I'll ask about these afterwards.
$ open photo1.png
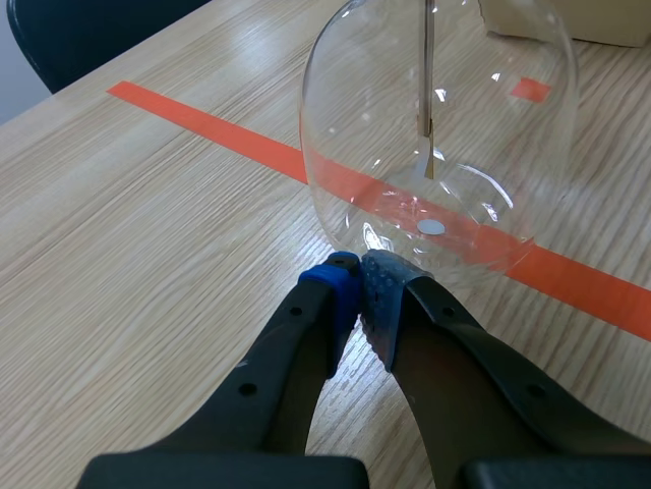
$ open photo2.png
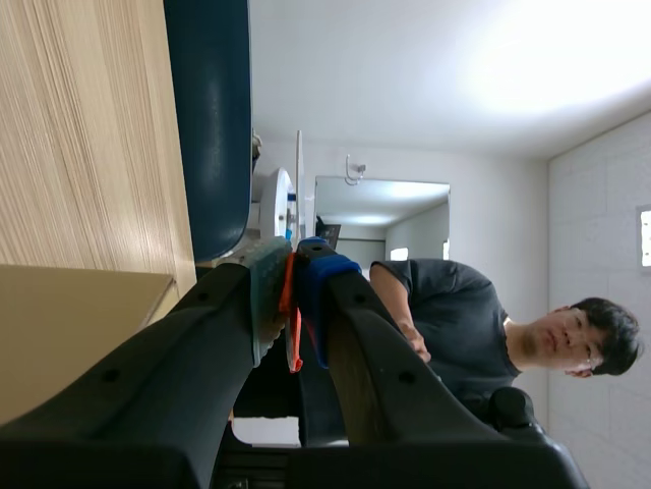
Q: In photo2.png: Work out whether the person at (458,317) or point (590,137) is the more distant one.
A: Point (590,137).
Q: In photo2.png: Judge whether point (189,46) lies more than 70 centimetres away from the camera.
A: No.
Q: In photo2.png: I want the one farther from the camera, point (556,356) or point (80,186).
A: Point (556,356).
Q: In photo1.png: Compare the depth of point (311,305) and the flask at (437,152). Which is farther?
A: The flask at (437,152).
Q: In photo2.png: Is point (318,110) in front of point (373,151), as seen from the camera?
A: Yes.
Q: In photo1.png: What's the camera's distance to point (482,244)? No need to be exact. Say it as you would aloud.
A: Seventeen centimetres.
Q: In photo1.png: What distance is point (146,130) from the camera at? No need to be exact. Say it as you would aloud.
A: Twenty-nine centimetres.
